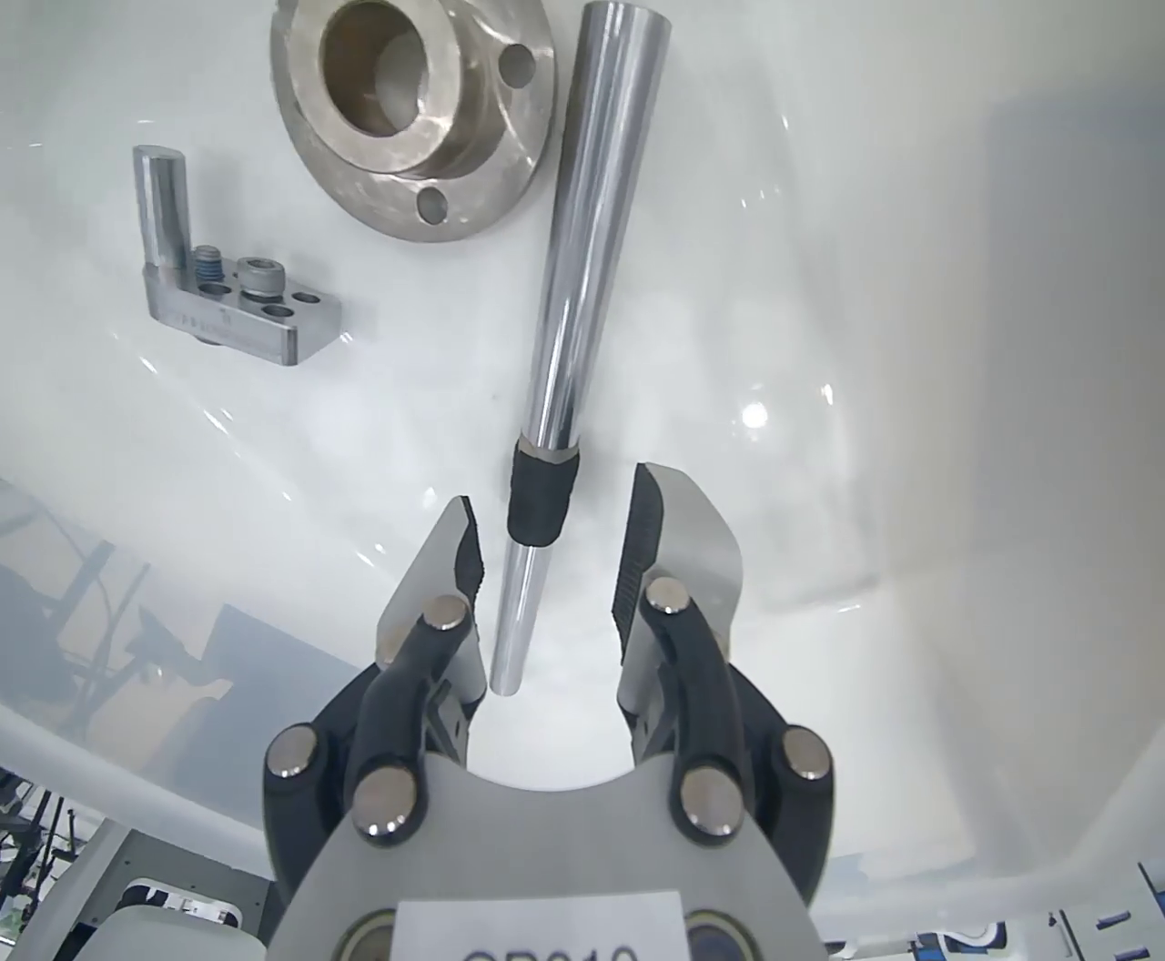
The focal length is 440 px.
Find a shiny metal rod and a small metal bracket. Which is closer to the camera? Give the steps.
Shiny metal rod: pixel (621, 55), depth: about 8.1 cm
Small metal bracket: pixel (288, 325), depth: about 11.2 cm
Comparison: 8.1 < 11.2
Closer: shiny metal rod
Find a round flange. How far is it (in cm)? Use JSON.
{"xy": [358, 88], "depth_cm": 9.1}
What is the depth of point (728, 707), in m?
0.069
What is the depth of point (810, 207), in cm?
10.1
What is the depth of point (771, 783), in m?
0.066
